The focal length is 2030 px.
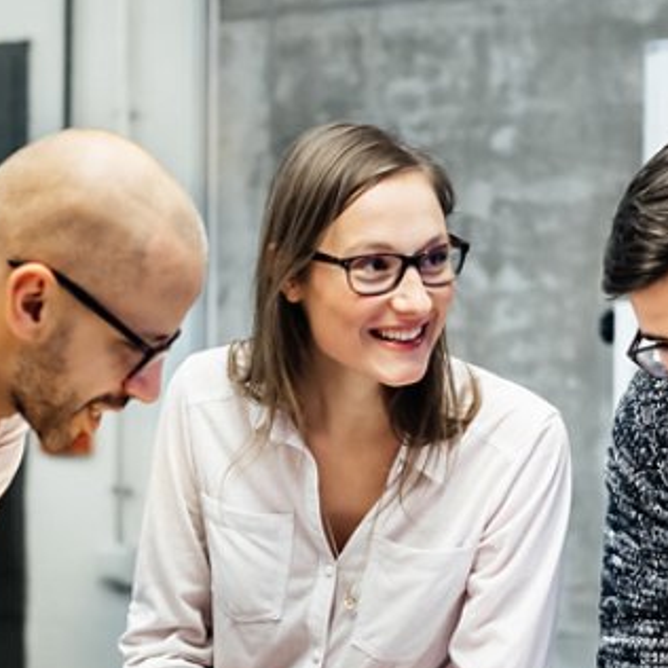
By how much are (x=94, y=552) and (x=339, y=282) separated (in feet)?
9.47

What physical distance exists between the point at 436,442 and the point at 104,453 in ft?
9.42

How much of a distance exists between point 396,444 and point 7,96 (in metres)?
2.76

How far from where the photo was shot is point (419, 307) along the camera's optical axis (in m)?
2.45

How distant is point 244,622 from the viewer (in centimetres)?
254

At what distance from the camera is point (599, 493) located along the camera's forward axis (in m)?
4.87

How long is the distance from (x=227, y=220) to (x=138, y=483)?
29.2 inches

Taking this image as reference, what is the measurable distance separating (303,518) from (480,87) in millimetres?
2730

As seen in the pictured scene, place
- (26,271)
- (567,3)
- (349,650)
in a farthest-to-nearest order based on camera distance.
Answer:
1. (567,3)
2. (349,650)
3. (26,271)

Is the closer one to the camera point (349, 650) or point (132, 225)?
point (132, 225)

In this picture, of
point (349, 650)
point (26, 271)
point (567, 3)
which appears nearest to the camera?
point (26, 271)

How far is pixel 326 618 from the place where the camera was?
8.20 feet

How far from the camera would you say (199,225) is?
1879 millimetres

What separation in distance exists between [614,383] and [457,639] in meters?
2.32

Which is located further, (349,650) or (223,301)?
(223,301)

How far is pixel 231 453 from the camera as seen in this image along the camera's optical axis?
260 centimetres

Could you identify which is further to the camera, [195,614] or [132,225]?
[195,614]

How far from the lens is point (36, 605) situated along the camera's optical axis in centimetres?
515

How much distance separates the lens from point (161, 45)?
5452 millimetres

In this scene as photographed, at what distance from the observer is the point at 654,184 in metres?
2.33

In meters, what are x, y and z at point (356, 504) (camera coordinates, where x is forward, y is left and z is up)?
(2.57, -0.03, -0.22)

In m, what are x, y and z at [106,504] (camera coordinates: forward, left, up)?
(5.29, 0.60, -0.45)

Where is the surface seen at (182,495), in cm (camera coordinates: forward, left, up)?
(260, 19, -21)
